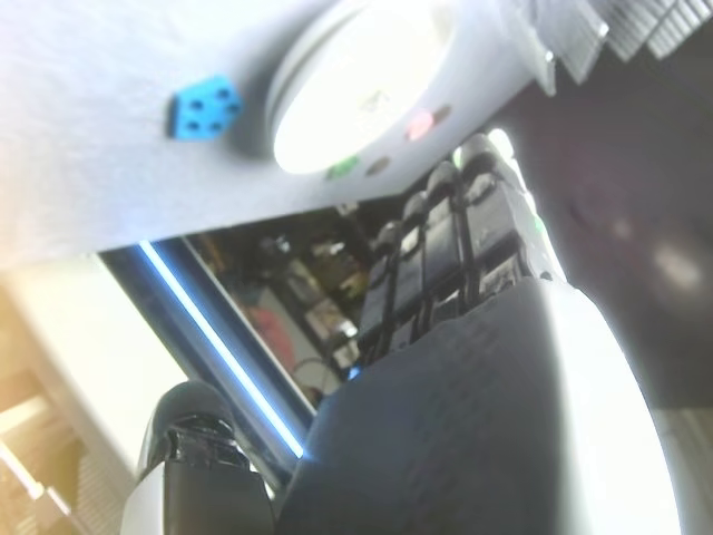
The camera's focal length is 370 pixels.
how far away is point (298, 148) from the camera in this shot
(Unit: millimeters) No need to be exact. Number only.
337
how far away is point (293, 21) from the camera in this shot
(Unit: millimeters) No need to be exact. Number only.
240
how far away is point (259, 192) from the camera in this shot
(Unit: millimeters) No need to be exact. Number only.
406
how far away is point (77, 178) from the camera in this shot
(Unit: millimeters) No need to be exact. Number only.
227
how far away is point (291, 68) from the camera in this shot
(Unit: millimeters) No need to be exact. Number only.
249
